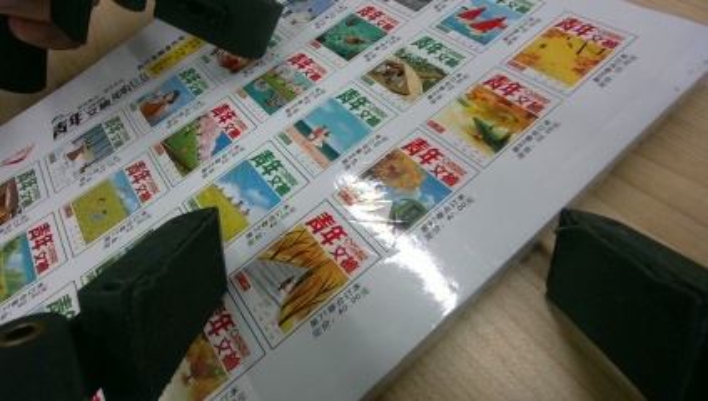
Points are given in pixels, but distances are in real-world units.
The estimated distance from point [637, 114] to point [209, 192] is 12.9 cm.
Relative to the camera, point [77, 239] sits at a depth of 12.1 cm.
Point [625, 298] sits 6.3 cm from the camera.
A string stretched from point [585, 131] to point [77, 239] would measure 16.3 cm.
